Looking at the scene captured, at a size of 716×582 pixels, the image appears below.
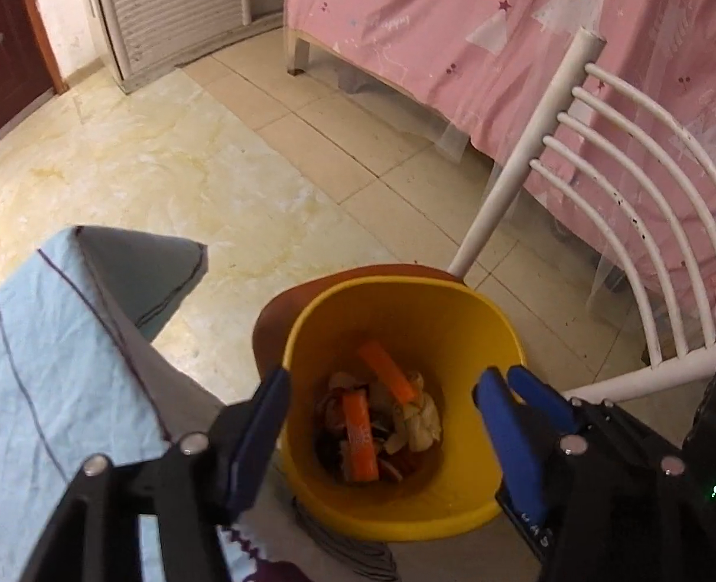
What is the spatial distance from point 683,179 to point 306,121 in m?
1.350

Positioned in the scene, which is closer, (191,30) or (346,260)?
(346,260)

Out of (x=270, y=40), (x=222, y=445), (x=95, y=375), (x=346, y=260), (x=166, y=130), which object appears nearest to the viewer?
(x=222, y=445)

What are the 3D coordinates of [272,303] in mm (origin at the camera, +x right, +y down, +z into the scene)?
(-130, 19, 546)

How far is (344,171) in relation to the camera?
1.232 meters

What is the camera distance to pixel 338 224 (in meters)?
1.134

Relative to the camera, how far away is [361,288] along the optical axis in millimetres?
326

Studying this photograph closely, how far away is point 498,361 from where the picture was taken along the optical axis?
334mm

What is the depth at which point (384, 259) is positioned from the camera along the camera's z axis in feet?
3.580

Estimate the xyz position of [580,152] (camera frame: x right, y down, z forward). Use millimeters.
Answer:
(583, -369, 783)

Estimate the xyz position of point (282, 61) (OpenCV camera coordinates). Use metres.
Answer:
(-0.398, -1.135, 1.531)

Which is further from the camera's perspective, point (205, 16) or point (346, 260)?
point (205, 16)

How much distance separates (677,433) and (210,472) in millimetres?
1510

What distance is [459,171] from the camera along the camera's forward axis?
1.287 m

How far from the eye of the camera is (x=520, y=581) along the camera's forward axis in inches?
26.88

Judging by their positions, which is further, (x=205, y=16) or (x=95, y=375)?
(x=205, y=16)

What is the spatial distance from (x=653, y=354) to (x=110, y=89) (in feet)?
7.599

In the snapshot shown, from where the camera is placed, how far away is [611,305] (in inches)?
40.20

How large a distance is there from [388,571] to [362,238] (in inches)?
38.01

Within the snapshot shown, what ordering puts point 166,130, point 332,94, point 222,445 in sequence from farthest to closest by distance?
point 332,94 → point 166,130 → point 222,445

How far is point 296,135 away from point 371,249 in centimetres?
57.9

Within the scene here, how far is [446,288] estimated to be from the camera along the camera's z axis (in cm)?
32.7

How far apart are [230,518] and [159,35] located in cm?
201.0
